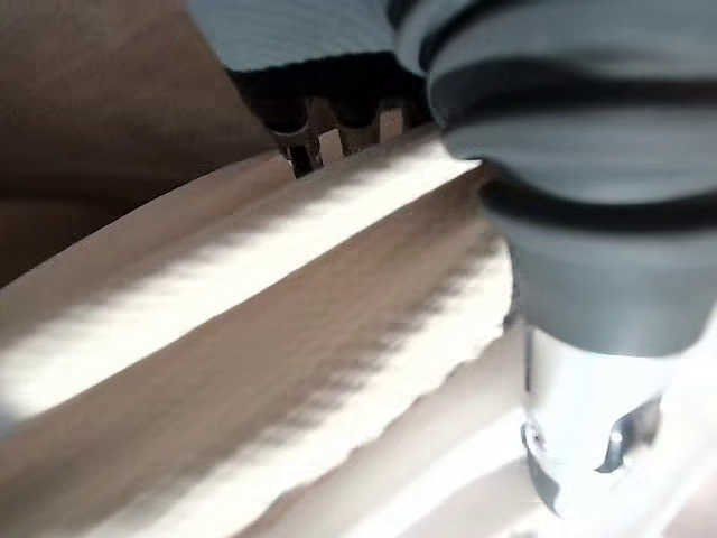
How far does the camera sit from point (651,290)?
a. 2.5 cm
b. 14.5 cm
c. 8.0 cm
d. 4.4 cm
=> c.
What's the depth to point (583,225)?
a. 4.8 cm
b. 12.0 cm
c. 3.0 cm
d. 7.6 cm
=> d.
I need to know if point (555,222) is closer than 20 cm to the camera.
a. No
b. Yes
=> b.
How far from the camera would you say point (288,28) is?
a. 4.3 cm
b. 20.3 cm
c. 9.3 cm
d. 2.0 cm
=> c.
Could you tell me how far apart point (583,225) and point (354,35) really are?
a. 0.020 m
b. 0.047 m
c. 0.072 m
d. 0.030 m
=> c.
